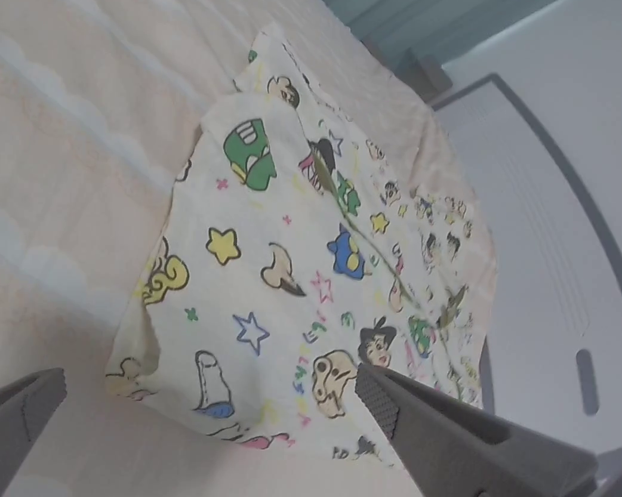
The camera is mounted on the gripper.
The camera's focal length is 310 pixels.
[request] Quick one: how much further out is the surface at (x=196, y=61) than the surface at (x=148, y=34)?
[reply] The surface at (x=196, y=61) is 1.2 in farther back.
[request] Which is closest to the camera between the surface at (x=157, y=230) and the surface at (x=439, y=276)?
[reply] the surface at (x=157, y=230)
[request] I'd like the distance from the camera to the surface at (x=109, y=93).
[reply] Roughly 5.1 in from the viewpoint.
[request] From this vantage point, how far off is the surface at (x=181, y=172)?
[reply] Its depth is about 6.1 in.
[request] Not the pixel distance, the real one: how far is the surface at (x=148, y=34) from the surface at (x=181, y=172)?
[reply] Approximately 4.7 in.
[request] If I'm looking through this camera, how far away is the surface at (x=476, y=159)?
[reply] Roughly 44.8 in from the viewpoint.
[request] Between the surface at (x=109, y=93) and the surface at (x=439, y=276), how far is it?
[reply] I get 20.9 in.
